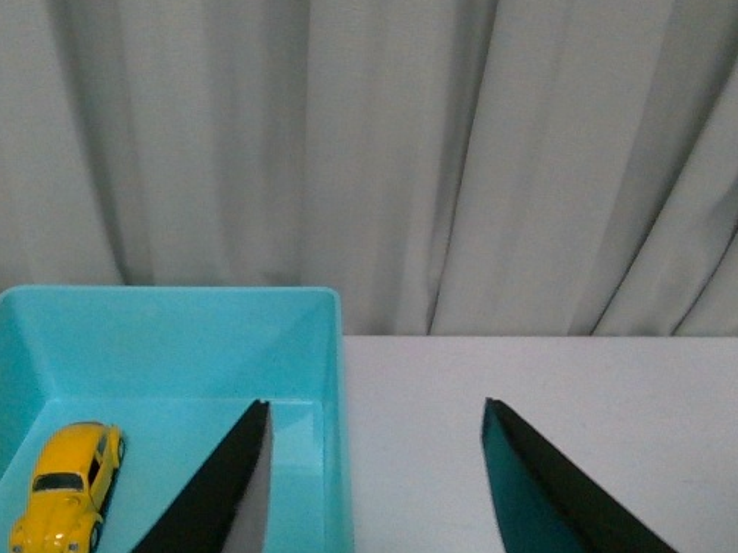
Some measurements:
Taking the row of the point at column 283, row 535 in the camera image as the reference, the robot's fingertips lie above it.
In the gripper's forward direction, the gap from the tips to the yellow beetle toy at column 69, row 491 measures 0.163m.
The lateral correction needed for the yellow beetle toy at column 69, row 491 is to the left.
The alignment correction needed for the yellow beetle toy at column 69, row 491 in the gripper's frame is 0.156m to the left and 0.216m down.
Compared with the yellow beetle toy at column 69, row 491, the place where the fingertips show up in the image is higher.
